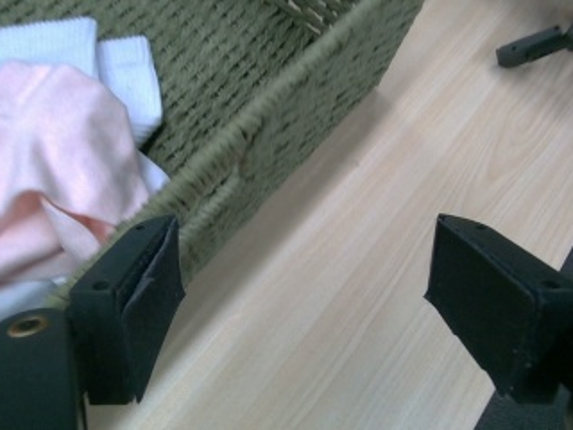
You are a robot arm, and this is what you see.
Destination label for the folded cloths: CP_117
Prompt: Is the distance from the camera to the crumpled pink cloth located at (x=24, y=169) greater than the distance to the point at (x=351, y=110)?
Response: No

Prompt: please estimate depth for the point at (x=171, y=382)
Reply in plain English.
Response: I'd say 20.5cm.

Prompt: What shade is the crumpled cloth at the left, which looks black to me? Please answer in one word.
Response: Pink.

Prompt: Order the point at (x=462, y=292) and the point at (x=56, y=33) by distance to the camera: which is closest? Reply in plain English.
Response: The point at (x=462, y=292) is in front.

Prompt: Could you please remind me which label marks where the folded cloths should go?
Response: The folded cloths should go to CP_117.

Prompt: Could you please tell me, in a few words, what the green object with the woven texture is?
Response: A woven basket.

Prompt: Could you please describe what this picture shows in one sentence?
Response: A green woven basket holding pink and whitish cloths sits on a light wood-grain surface, with black gripper fingers in the foreground.

